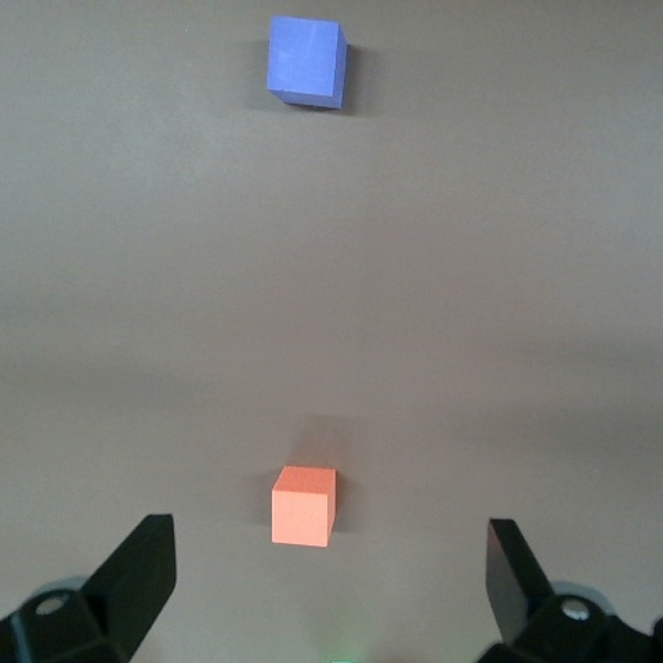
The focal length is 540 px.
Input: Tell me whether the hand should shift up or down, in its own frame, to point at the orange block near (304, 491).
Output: Down
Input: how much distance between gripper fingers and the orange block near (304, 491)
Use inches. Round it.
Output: 17 inches
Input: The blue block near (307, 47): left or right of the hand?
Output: Left
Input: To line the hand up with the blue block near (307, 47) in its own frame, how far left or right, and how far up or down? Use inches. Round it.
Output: 2 inches left, 11 inches up
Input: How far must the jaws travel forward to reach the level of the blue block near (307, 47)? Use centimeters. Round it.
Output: 34 centimeters
